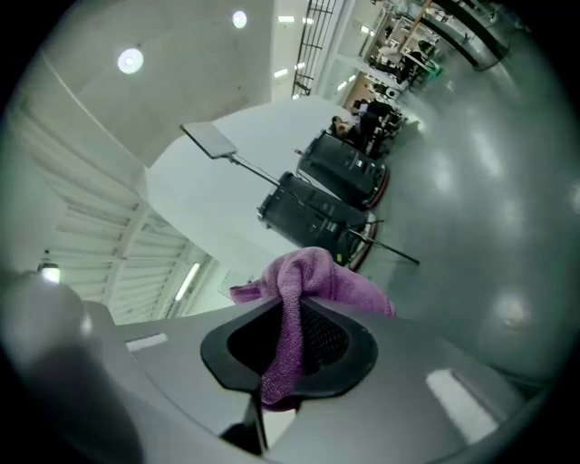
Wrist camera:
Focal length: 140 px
1. Tell me which of the spot at pixel [317, 314] and the spot at pixel [341, 175] sits nearer to the lens.
the spot at pixel [317, 314]
2. Quick one: depth of the spot at pixel [266, 220]?
115.5cm
3. How far does the camera sit from the spot at pixel [294, 302]?
9.8cm
4. How far is the spot at pixel [312, 240] from me, looking through this camera?
115.3cm
5. Compute the depth of the spot at pixel [201, 140] in camera coordinates.
73.9cm
6. What's the range from the camera to the spot at pixel [343, 333]?
6.0cm
7. How far is the spot at pixel [343, 333] away from the spot at pixel [266, 220]?
112.8cm
